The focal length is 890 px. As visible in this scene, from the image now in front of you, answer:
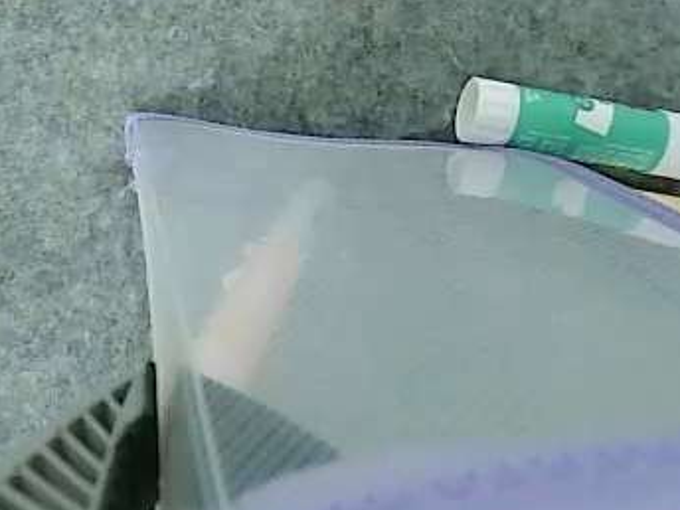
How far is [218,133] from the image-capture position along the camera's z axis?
0.270 meters

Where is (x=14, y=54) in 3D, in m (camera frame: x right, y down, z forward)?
(-0.097, -0.060, 0.257)

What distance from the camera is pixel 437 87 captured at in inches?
11.25

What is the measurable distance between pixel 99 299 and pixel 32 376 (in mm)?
30

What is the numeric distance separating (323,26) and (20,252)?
116 mm

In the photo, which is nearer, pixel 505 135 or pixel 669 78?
pixel 505 135

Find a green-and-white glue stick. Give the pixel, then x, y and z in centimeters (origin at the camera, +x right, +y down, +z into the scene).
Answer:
(592, 127), at (7.5, -3.8, 28.0)

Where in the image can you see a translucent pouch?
[493, 346]

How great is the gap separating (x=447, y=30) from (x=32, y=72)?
129mm

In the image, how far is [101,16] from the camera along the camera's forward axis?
0.263 m

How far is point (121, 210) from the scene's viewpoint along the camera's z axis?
10.42 inches

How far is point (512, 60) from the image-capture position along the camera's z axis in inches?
11.45

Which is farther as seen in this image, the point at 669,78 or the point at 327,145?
the point at 669,78

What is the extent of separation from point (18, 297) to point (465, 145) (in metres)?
0.146

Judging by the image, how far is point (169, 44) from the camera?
0.267 meters

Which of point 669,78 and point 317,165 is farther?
point 669,78

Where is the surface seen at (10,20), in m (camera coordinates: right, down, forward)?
(-0.098, -0.070, 0.257)

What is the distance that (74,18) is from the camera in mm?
261

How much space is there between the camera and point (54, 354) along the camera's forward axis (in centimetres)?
26.1
